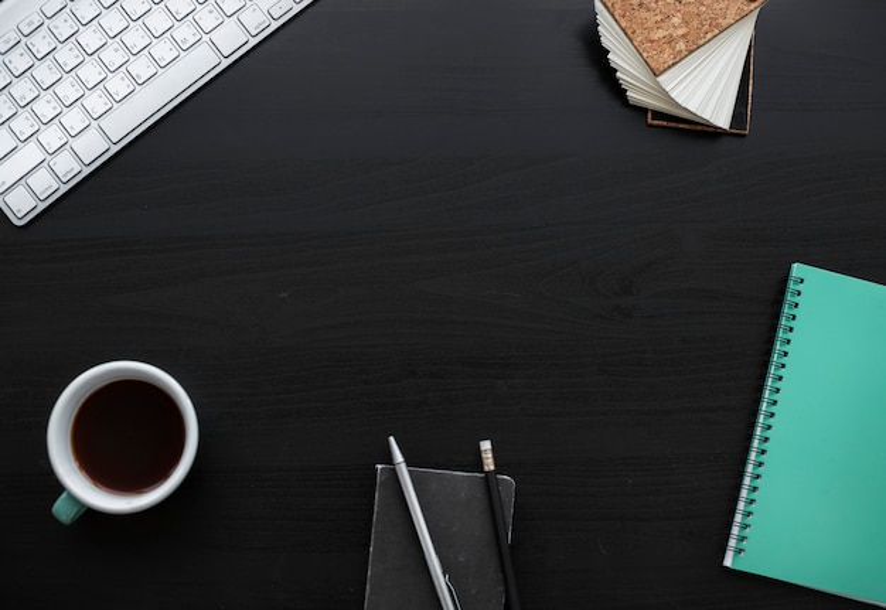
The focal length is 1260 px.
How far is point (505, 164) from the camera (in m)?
0.868
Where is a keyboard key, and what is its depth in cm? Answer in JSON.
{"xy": [159, 92], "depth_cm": 83.9}
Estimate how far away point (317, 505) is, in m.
0.840
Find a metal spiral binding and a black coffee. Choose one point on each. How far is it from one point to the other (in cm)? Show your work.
Metal spiral binding: at (766, 419), depth ~ 85.6 cm
Black coffee: at (128, 436), depth ~ 81.9 cm
Offset in the image plane ~ 42.4 cm
Depth offset = 85.6 - 81.9 = 3.7 cm
Distance = sqrt(offset in the image plane**2 + depth offset**2) = sqrt(42.4**2 + 3.7**2) = 42.6 cm
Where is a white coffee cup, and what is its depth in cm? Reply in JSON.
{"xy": [74, 469], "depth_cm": 80.0}
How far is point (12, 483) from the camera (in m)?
0.833
